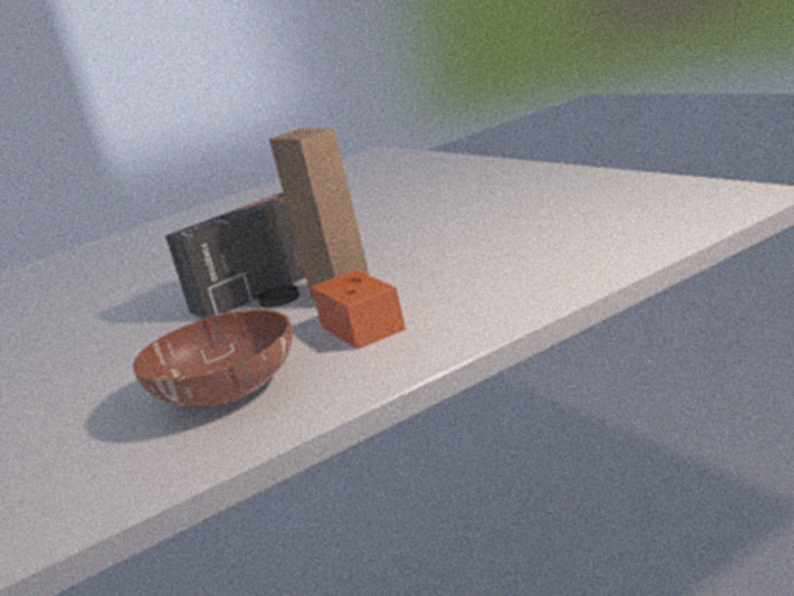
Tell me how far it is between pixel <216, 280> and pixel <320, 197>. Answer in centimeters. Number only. 21.3
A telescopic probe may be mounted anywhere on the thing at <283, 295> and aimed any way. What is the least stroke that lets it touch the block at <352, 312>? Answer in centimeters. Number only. 12.5
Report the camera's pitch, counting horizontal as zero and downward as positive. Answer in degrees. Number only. 20
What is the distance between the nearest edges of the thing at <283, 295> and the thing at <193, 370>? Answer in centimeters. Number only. 16.1
